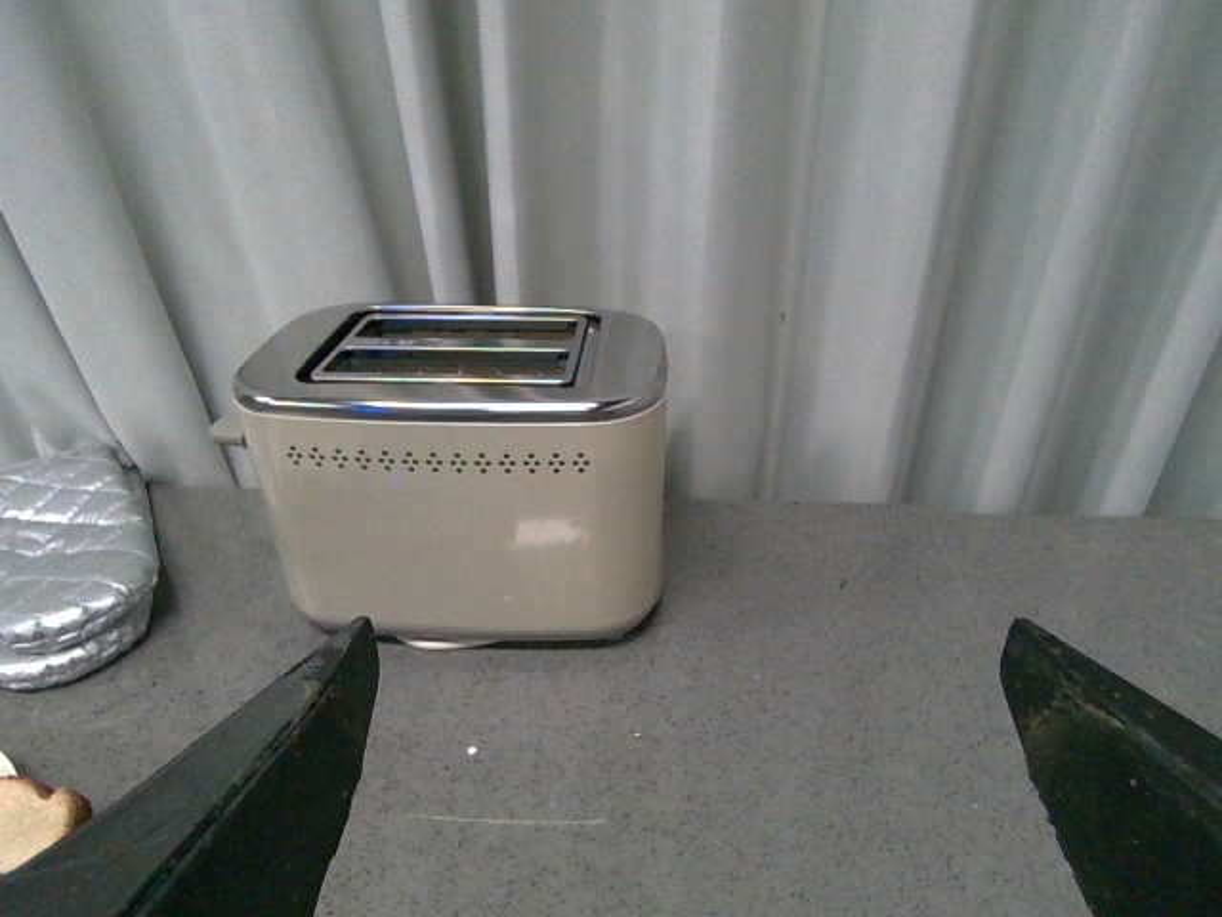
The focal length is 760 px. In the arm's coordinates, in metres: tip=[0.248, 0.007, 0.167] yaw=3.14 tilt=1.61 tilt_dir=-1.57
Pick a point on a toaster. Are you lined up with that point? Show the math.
Toaster: at (457, 476)
Going straight down, the gripper lands: below the picture
Offset right in the picture ≈ -0.098 m
Offset up in the picture ≈ 0.292 m
Picture right, in the arm's axes = (cos(yaw), sin(yaw)) = (cos(3.14), sin(3.14)) = (-1.000, 0.002)
Picture up, in the arm's axes = (-sin(yaw), cos(yaw)) = (-0.002, -1.000)
Move = offset right × picture right + offset up × picture up = -0.098 × (-1.000, 0.002) + 0.292 × (-0.002, -1.000) = (0.097, -0.292) m
New position = tip + move = (0.248, 0.007) + (0.097, -0.292) = (0.345, -0.285) m
Length of the move = √(0.097² + (-0.292)²) = 0.308 m
Lined up (within 0.02 m)? 0.308 ≥ 0.02, so no
